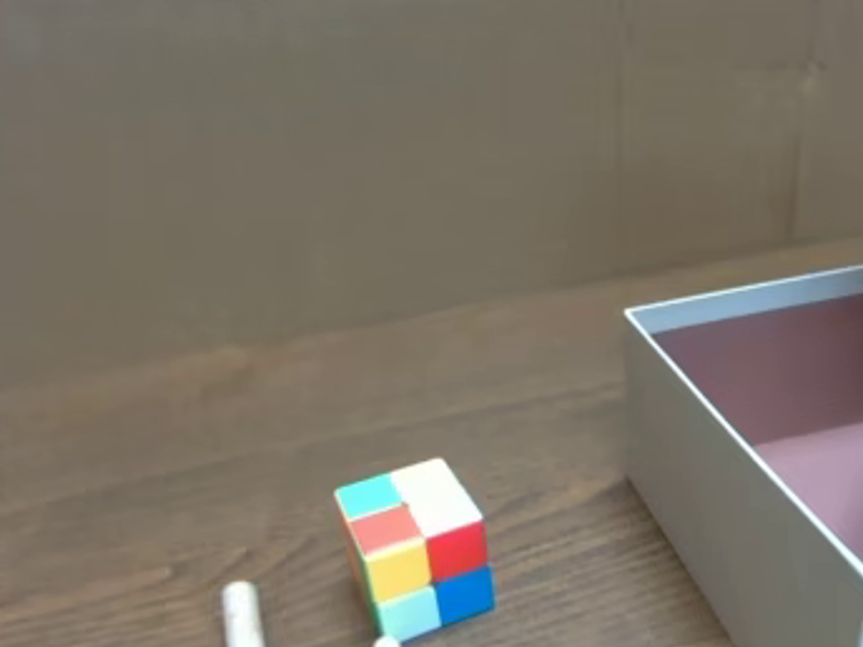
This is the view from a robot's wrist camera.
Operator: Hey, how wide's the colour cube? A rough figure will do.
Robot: 0.05 m
